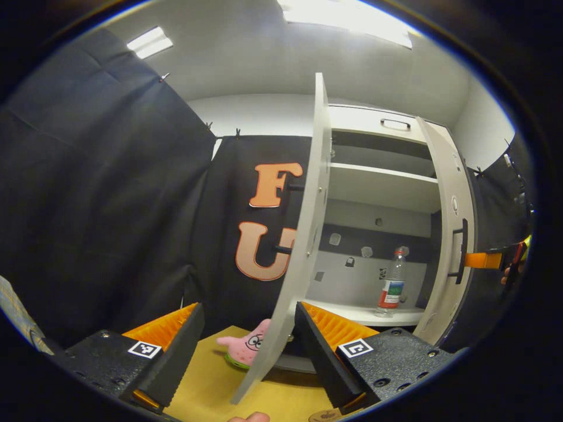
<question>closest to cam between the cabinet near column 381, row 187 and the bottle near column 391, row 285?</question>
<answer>bottle</answer>
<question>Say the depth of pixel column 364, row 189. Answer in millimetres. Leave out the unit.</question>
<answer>613</answer>
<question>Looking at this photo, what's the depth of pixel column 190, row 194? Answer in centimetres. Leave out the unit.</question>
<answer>96.9</answer>
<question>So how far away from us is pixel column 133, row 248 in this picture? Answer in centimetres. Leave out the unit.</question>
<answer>56.6</answer>
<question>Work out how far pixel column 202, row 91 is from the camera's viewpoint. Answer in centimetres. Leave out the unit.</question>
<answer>175.1</answer>
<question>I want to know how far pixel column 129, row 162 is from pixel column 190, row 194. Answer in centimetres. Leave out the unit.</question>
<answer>46.6</answer>
